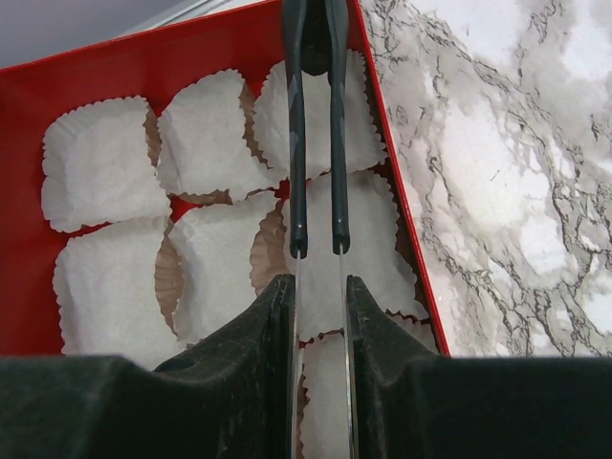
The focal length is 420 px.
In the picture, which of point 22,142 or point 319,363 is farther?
point 22,142

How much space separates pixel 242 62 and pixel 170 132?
6.0cm

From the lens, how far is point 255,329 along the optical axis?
0.094 meters

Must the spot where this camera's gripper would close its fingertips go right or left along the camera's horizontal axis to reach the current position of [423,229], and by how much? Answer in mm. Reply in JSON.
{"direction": "right", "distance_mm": 60}

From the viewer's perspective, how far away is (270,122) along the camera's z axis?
9.56 inches

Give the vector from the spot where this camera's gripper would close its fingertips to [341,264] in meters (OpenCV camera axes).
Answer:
(0.013, -0.001, 0.068)

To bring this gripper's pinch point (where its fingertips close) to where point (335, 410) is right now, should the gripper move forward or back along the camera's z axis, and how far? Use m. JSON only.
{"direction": "forward", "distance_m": 0.053}

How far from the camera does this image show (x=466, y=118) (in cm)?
24.1

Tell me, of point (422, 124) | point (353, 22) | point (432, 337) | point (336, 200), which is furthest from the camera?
point (422, 124)

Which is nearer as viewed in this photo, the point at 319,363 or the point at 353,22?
the point at 319,363

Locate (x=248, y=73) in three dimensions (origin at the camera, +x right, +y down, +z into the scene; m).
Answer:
(-0.034, -0.095, 0.254)

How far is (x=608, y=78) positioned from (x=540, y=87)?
39 millimetres

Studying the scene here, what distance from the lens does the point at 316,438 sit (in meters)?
0.199

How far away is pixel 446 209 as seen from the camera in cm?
22.9

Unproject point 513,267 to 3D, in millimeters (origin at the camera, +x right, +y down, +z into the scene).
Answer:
(111, 20, 215)

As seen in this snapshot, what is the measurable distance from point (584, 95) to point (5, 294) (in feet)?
1.077

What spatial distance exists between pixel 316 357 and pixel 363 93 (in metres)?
0.149

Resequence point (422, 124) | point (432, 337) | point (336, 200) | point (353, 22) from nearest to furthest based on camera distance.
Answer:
point (336, 200) → point (432, 337) → point (353, 22) → point (422, 124)

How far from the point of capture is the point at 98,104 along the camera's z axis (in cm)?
26.3

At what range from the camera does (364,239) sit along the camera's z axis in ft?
0.721

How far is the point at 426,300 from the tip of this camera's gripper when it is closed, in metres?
0.069

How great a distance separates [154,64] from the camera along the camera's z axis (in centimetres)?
23.9

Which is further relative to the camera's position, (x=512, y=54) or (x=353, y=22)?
(x=512, y=54)

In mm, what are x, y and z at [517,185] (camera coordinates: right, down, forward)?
(120, -25, 226)

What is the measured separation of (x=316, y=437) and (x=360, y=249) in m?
0.095

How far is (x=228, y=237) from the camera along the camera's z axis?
235 millimetres

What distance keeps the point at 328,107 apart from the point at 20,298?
0.626 feet
